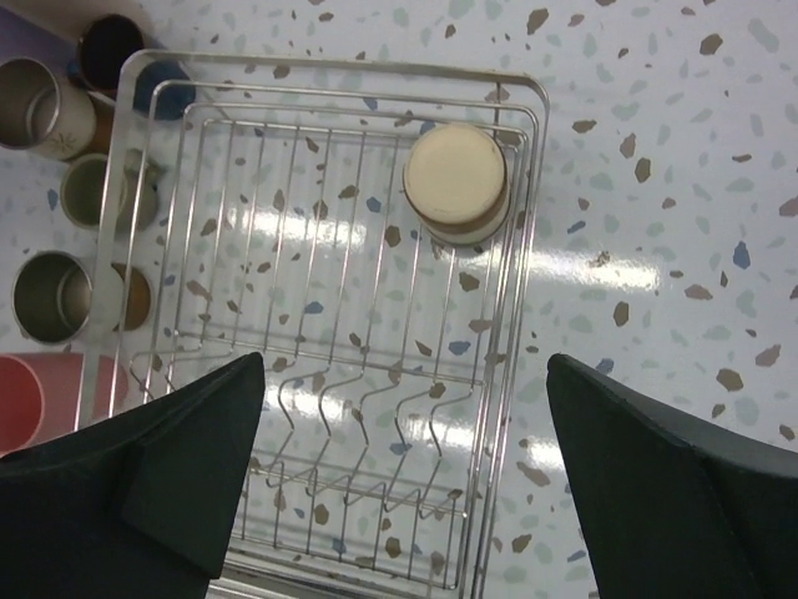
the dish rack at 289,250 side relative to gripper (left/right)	left
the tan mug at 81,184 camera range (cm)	43.7
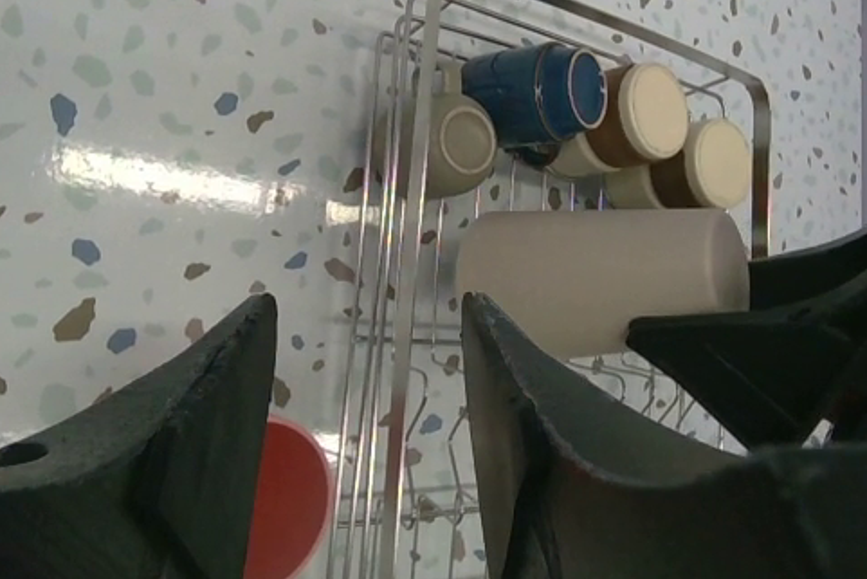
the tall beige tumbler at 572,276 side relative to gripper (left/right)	right
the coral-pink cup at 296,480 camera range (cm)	33.2
